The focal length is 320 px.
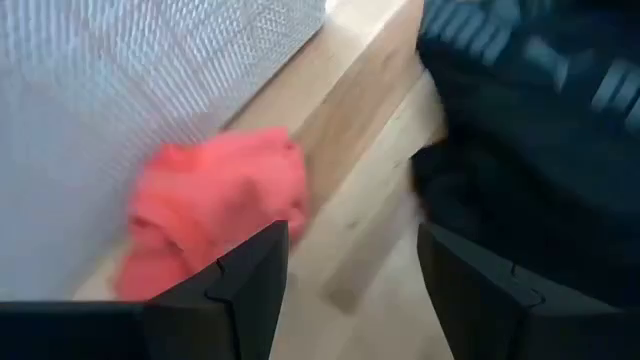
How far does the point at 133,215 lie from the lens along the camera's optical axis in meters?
0.148

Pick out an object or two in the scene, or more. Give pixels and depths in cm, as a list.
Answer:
- red-pink cloth [216, 216]: 15.0 cm

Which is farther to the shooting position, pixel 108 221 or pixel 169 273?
pixel 108 221

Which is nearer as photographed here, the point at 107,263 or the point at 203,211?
the point at 203,211

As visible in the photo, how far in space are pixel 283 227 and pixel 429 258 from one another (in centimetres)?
4.4

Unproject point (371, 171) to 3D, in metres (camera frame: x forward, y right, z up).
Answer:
(0.200, 0.031, 0.007)

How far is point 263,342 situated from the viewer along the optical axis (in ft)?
0.259

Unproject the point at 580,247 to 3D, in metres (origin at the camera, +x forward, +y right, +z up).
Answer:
(0.152, 0.123, -0.031)

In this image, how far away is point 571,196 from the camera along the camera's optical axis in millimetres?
155

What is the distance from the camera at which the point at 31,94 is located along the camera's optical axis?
109mm

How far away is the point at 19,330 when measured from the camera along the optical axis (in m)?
0.035

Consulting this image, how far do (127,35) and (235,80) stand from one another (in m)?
0.075

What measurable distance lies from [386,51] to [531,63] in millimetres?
94

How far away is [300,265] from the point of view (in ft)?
0.590

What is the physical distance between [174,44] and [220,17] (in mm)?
29

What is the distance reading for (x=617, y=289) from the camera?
150 millimetres

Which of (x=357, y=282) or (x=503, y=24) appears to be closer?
(x=357, y=282)

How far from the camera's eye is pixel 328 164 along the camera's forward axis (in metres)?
0.203
